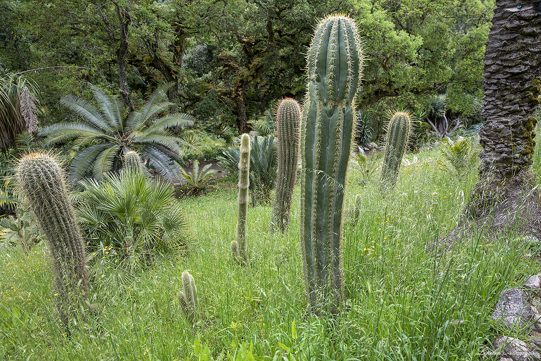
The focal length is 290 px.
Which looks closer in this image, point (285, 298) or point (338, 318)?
point (338, 318)

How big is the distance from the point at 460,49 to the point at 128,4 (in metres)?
14.6

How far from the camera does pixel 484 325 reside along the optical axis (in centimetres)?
177

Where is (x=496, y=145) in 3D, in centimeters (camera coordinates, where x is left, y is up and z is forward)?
(-253, 39, 328)

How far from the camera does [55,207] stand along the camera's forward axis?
8.79 ft

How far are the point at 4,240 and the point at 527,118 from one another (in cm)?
904

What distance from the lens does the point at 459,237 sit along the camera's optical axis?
278cm

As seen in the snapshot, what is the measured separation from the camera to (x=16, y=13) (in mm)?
11477

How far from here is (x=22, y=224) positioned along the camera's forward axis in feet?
16.8

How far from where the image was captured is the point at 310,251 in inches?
84.9

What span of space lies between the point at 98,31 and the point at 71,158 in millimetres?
5900

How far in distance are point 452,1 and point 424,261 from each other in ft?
56.6

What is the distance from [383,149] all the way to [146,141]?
26.7 ft

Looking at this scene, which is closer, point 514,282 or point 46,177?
point 514,282

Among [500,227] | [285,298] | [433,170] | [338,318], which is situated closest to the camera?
[338,318]

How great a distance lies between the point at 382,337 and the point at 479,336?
23.2 inches

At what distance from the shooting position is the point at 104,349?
5.99ft

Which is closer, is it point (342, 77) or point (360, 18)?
point (342, 77)

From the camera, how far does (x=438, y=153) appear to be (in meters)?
8.16

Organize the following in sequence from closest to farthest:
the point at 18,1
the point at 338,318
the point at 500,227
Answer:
the point at 338,318 < the point at 500,227 < the point at 18,1

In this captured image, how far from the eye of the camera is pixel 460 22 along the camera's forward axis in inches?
631

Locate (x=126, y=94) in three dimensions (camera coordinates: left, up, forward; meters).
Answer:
(6.07, 3.62, 12.34)

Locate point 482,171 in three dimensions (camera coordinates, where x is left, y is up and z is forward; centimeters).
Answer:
(-249, 11, 343)
